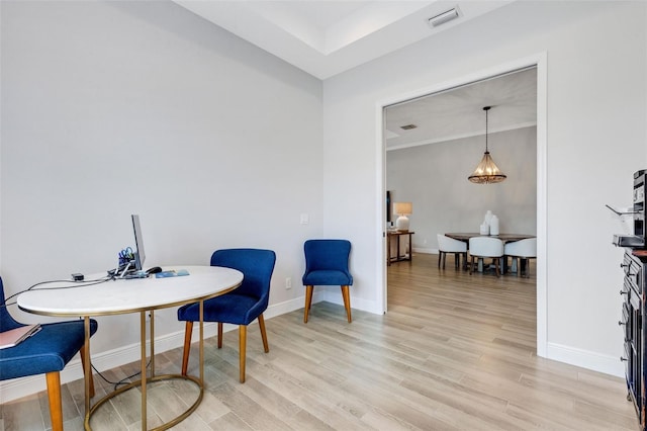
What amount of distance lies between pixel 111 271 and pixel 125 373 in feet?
2.70

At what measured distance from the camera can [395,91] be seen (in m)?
3.22

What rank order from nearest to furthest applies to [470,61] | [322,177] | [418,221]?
1. [470,61]
2. [322,177]
3. [418,221]

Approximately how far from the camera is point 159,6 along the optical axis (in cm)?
246

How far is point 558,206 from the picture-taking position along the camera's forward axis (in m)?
2.28

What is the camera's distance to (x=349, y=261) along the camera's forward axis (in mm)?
3629

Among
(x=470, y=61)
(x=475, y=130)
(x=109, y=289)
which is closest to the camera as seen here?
(x=109, y=289)

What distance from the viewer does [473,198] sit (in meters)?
7.46

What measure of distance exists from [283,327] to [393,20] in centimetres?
305

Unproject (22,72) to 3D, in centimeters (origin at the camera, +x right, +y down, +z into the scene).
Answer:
(-187, -89, 187)

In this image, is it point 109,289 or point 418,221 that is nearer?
point 109,289

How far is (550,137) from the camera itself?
7.56 ft

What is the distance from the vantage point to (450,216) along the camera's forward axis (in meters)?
7.90

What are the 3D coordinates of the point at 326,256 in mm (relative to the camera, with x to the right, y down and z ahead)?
(30, 478, 3518)

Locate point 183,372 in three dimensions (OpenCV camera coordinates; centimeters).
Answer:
(-97, 109, 209)

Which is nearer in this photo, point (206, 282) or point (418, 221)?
point (206, 282)

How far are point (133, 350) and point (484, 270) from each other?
18.6 feet

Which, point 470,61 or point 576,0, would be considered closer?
point 576,0

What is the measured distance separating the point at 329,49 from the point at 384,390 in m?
3.19

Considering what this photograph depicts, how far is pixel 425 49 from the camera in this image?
299cm

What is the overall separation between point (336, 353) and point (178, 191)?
1.88m

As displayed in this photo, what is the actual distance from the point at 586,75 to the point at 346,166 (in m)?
2.26

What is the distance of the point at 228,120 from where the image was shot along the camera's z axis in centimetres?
293
